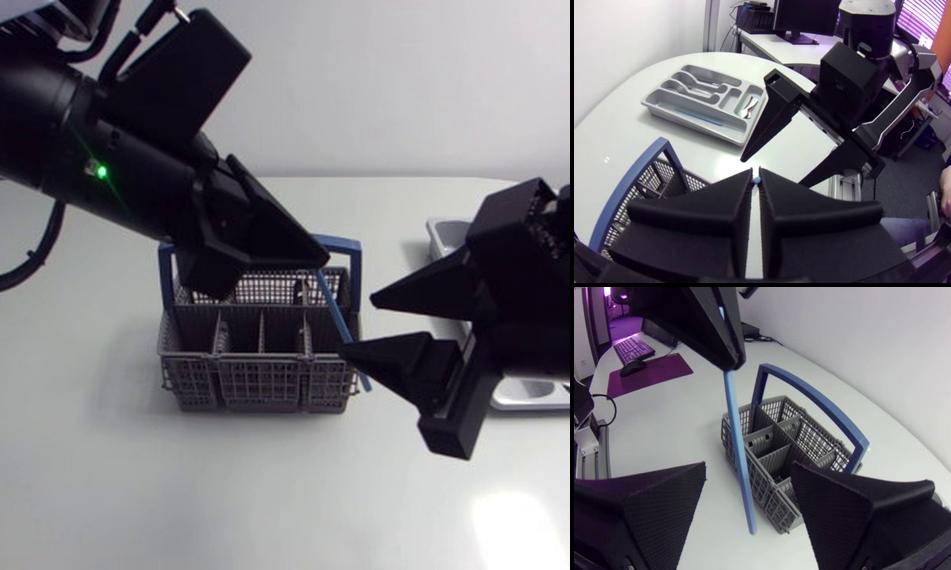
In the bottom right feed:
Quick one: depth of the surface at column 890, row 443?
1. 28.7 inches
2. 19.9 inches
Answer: 2
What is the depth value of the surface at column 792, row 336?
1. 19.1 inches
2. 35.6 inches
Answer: 2
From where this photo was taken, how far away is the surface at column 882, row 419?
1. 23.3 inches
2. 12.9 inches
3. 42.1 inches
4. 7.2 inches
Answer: 1
